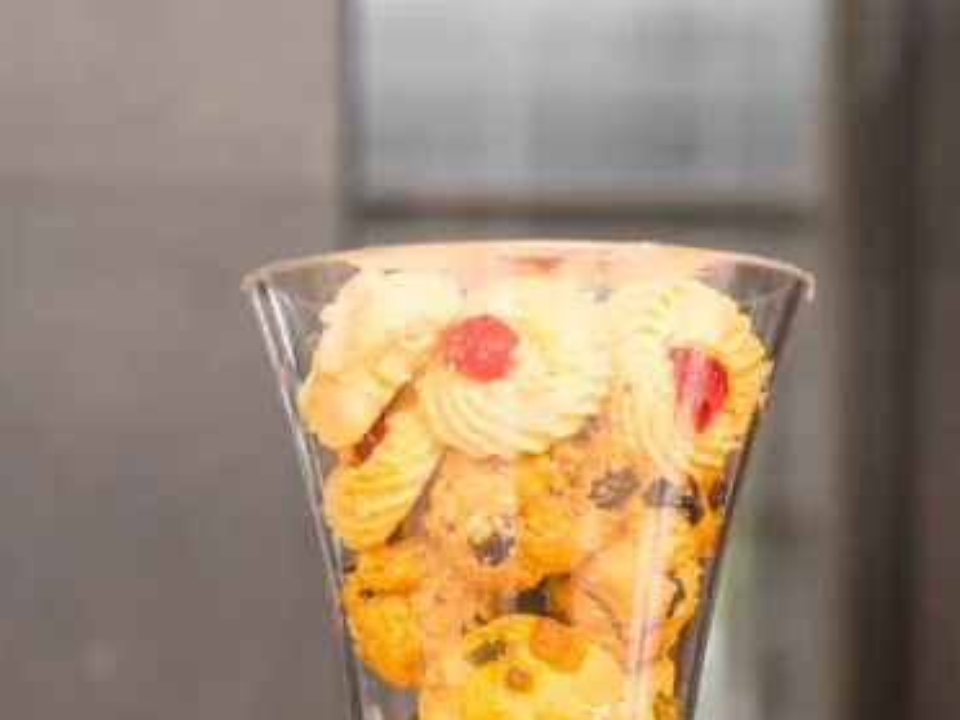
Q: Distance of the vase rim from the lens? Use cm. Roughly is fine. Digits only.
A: 63
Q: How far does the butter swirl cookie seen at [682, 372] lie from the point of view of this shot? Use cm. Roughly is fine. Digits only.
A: 63
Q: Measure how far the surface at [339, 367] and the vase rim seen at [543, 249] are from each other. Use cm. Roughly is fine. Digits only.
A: 5
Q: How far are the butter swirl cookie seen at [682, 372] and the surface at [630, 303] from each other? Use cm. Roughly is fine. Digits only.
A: 2
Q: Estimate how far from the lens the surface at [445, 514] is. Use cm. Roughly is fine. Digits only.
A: 63
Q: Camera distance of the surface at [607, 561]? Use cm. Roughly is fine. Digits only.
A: 63
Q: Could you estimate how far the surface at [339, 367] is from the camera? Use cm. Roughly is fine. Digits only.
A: 63
